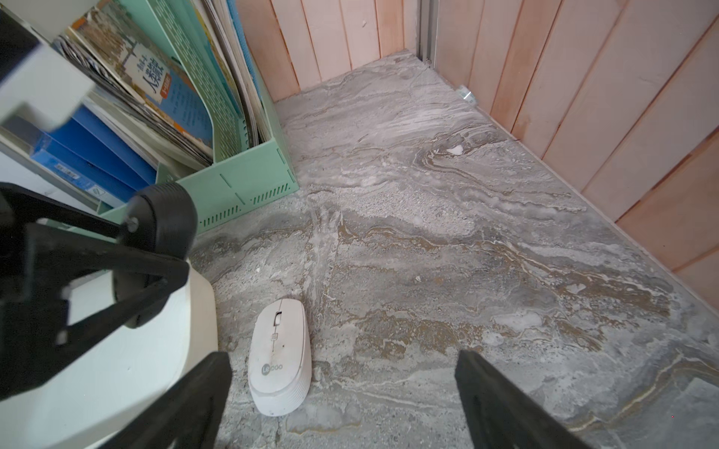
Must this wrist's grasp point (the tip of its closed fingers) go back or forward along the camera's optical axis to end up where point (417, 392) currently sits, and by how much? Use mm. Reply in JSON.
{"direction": "forward", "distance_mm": 129}

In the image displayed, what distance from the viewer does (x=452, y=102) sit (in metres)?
0.42

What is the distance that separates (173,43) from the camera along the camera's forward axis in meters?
0.34

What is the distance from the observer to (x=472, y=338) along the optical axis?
0.24 meters

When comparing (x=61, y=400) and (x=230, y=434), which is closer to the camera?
(x=230, y=434)

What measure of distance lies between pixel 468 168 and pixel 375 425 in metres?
0.30

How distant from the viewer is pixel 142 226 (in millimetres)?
169

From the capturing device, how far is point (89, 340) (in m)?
0.13

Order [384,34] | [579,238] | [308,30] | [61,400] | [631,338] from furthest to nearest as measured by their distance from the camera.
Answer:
[384,34], [308,30], [61,400], [579,238], [631,338]

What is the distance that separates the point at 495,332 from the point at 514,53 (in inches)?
14.47

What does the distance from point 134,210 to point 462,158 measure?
1.201ft

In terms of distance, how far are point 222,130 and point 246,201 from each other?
12.8cm

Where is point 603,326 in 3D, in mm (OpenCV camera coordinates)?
(225, 85, 218)

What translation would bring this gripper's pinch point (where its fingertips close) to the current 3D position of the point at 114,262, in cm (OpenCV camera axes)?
(-12.2, -3.0, 3.7)

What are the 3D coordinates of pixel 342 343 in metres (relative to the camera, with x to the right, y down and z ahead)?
(-0.002, 0.118, 0.261)

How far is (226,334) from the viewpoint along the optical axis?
0.962 feet

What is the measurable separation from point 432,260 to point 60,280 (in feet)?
0.94

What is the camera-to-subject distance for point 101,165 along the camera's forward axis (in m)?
0.31

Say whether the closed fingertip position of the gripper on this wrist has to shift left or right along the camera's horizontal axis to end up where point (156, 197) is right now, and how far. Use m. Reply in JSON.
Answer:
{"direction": "left", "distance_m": 0.128}

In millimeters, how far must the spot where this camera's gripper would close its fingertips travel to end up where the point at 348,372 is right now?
173

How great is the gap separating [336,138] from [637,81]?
36.0cm

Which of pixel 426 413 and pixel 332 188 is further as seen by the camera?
pixel 332 188

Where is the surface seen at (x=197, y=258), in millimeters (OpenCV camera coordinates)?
(-213, 50, 364)

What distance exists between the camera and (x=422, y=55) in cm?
54.4

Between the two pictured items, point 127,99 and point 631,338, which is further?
point 127,99

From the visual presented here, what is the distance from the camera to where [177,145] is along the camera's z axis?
330mm

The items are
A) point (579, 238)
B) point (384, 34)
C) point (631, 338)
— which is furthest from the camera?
point (384, 34)
